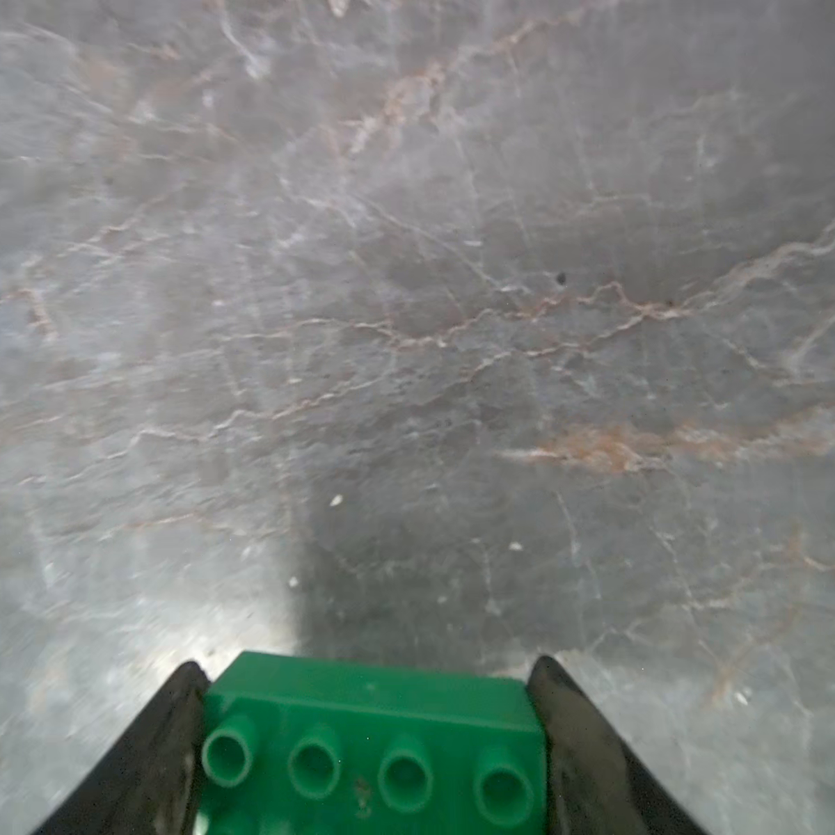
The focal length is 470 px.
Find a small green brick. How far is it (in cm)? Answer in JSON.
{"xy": [340, 749], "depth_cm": 8.3}
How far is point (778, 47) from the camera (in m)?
0.105
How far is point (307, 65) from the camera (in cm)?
11.9
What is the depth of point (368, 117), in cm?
11.7
